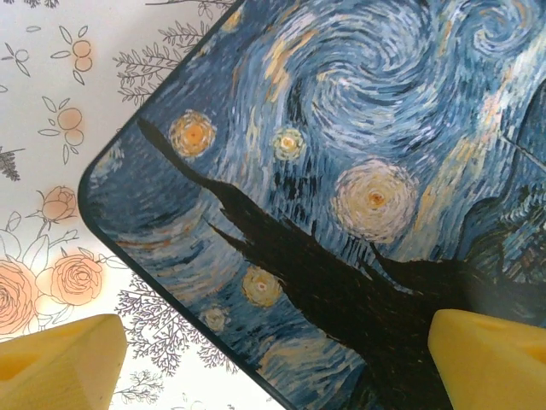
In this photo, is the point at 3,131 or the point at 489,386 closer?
the point at 489,386

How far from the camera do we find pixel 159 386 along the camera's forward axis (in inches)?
6.63

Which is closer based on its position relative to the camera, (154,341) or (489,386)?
(489,386)

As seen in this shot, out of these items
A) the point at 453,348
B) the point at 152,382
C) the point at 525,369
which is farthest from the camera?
the point at 152,382

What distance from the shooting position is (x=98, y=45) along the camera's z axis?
0.172 meters

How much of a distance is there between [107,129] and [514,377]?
0.612 ft

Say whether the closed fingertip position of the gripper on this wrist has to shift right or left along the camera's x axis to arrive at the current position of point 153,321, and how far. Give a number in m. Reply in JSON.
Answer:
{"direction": "left", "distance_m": 0.064}

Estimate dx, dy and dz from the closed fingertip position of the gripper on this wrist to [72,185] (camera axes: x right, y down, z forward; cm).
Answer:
(-10.7, -4.5, 7.7)

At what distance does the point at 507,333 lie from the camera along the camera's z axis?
7.5 cm

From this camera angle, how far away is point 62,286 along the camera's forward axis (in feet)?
0.558

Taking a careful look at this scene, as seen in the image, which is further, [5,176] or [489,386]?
[5,176]

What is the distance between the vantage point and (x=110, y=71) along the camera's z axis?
17.1 cm

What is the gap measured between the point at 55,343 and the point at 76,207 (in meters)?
0.115

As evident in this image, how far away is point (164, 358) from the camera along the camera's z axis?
0.553 feet

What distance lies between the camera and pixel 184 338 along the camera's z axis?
0.553 feet

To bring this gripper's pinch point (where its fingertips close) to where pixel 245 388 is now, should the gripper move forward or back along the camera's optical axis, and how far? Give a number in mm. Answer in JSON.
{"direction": "forward", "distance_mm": 74}

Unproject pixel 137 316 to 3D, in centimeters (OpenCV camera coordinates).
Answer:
(-7.1, 5.7, 16.9)

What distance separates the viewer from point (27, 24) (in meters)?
0.173

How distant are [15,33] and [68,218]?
101mm

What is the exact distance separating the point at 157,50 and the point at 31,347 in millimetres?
149

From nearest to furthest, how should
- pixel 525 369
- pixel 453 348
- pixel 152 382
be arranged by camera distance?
pixel 525 369, pixel 453 348, pixel 152 382

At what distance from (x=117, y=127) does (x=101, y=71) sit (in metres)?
0.031

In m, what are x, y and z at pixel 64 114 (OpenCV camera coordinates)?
(-0.110, -0.048, 0.171)

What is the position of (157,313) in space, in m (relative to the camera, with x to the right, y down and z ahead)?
(-0.061, 0.055, 0.169)

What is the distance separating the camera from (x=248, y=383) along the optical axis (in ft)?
0.551

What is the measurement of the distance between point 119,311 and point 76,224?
0.050 metres

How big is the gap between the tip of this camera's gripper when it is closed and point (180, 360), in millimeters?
100
